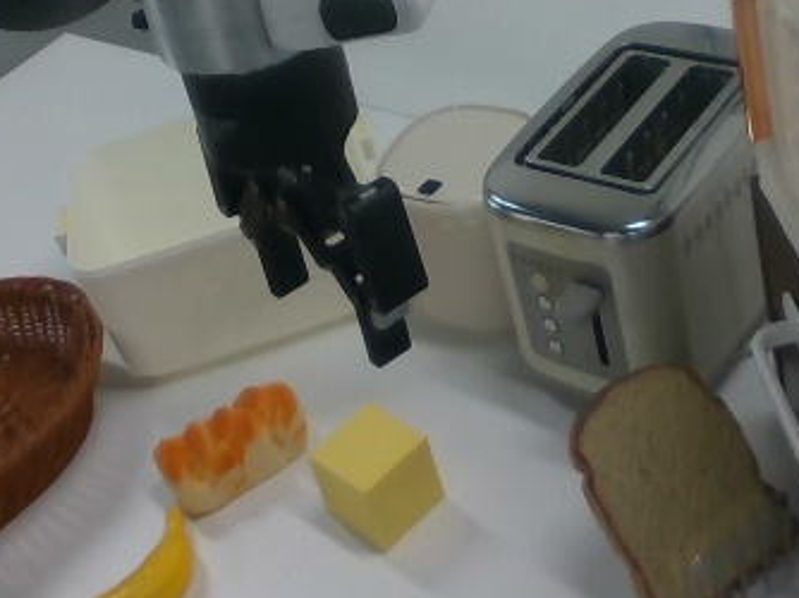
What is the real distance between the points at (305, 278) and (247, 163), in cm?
14.0
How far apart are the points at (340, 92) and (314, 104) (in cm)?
1.8
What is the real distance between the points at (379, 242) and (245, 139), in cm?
7.5
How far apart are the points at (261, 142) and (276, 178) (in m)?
0.047
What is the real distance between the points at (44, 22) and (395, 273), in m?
0.210
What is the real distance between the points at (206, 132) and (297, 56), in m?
0.054
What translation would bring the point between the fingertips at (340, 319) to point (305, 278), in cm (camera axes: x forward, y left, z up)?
3.5, 2.1, 1.7
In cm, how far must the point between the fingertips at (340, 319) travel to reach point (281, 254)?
4.9
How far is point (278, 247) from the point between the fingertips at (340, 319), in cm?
5.2
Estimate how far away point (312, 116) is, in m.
0.648
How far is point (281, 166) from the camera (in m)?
0.652
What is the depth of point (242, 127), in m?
0.643
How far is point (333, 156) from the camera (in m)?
0.661
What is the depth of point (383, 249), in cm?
65.0
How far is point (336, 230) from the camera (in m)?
0.686
